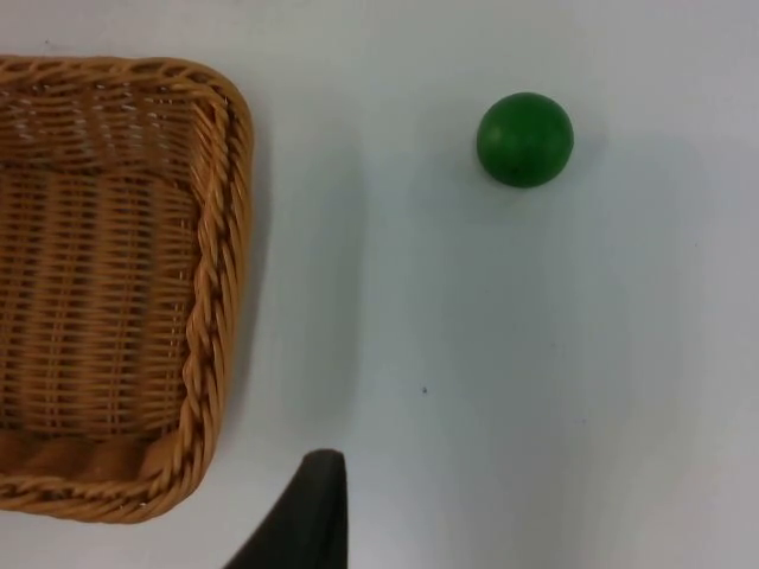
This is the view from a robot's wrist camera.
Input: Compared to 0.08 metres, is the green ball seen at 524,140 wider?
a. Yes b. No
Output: b
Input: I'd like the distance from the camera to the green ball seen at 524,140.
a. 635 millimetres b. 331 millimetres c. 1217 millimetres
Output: b
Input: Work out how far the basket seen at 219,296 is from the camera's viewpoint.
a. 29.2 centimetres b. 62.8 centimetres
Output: a
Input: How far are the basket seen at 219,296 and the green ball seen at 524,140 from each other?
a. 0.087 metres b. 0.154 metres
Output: b
